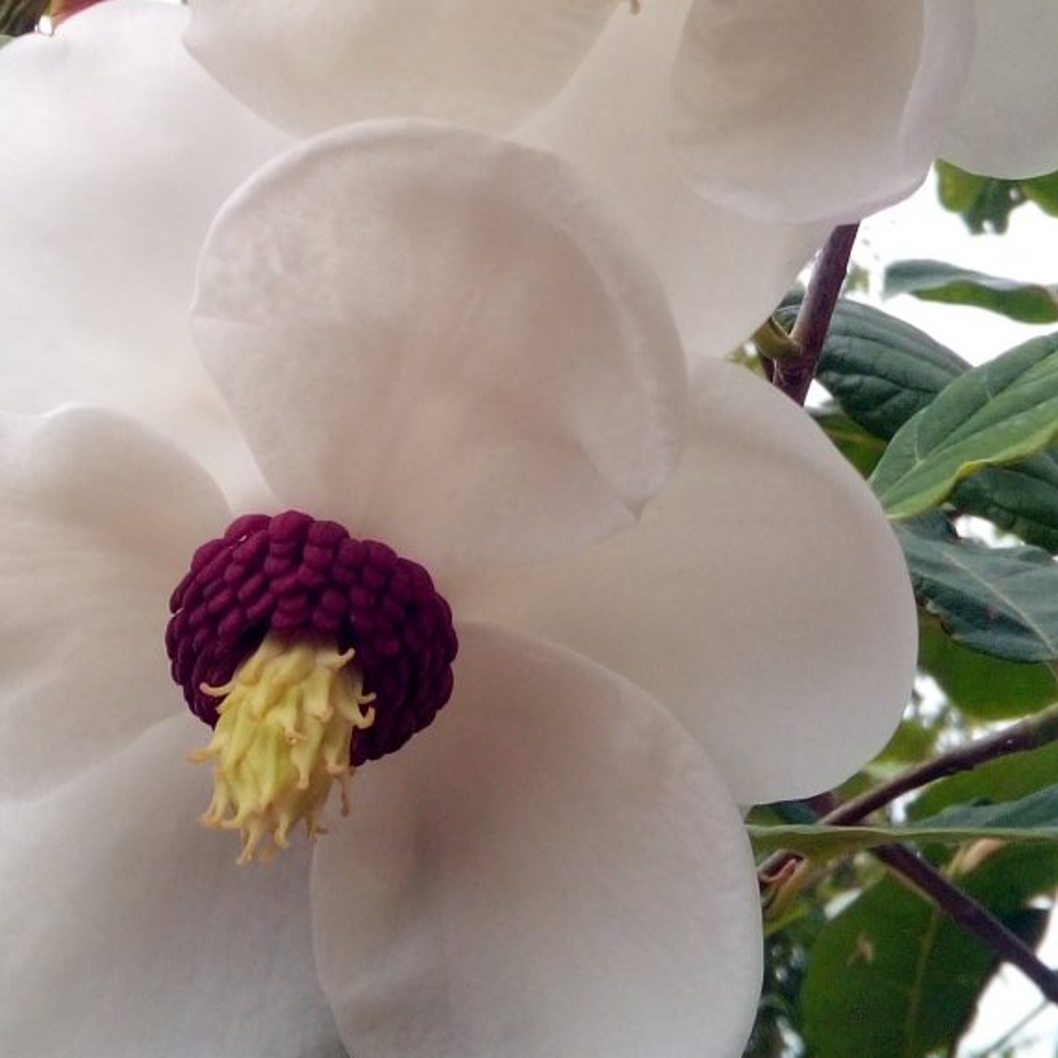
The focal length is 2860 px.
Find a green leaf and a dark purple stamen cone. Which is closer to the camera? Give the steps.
Green leaf: pixel (1044, 819), depth ~ 29.4 cm
Dark purple stamen cone: pixel (321, 612), depth ~ 23.0 cm
Depths: 23.0 < 29.4
Answer: dark purple stamen cone
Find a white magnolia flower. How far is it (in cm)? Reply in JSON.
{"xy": [334, 586], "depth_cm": 23.2}
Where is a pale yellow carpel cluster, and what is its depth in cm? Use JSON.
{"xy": [282, 742], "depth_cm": 22.2}
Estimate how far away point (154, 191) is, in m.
0.24
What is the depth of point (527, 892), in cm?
23.8
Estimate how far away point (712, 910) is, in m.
0.23
